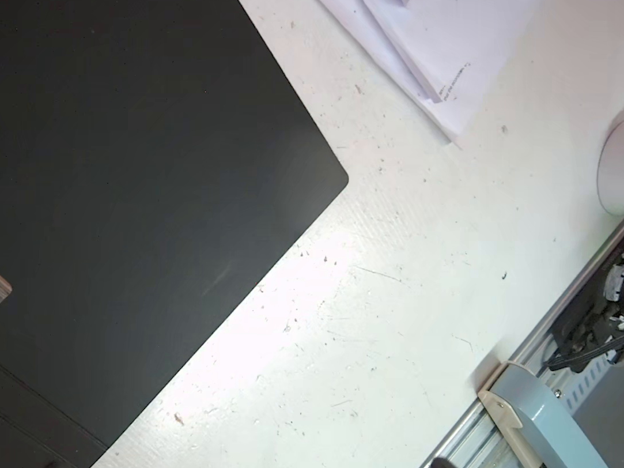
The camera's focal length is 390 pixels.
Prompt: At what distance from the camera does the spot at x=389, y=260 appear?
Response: Roughly 32.2 cm.

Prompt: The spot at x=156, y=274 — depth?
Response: Somewhere near 22.3 cm.

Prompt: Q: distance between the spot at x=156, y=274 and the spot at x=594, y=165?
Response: Around 43.4 cm.

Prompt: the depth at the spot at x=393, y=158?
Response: 31.2 cm.

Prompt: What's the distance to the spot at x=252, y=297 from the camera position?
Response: Roughly 26.1 cm from the viewpoint.

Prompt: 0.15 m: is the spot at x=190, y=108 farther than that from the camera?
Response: Yes.

